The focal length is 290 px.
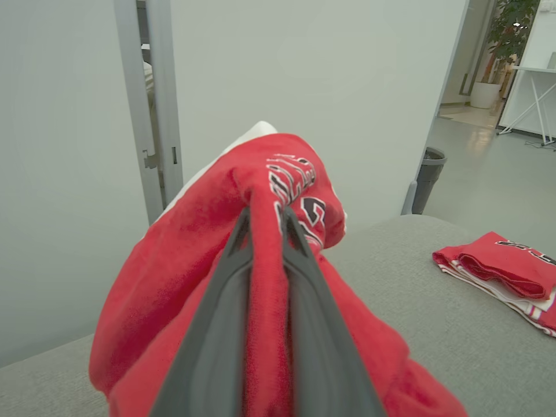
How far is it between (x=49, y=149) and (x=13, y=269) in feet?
0.732

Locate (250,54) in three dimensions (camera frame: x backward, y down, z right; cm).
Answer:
(-54.9, -30.9, -5.4)

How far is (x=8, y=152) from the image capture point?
38.0 centimetres

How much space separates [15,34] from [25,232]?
0.991ft

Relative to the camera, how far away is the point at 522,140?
297.9 centimetres

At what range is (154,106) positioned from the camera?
488mm

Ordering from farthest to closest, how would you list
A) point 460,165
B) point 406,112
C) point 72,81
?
point 460,165 > point 406,112 > point 72,81

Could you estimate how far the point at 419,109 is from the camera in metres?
0.983

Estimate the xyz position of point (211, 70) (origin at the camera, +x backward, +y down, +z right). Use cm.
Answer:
(-51.7, -26.2, -12.5)

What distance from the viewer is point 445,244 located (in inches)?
21.54

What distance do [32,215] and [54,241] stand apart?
0.200 feet

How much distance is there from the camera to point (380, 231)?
0.579m

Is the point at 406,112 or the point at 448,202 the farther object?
the point at 448,202

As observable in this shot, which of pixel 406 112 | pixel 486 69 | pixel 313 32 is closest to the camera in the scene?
pixel 313 32

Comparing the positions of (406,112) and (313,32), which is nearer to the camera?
(313,32)

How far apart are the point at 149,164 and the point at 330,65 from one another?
48.5cm

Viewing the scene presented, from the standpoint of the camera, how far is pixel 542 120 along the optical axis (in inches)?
115.06

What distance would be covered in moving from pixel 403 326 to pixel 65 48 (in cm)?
59.7

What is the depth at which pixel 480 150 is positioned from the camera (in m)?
2.554

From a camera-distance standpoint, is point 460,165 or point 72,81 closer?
point 72,81

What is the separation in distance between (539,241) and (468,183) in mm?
648

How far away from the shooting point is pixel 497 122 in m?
3.323

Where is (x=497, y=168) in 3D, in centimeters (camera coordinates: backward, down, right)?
(-216.3, -29.8, 163.9)
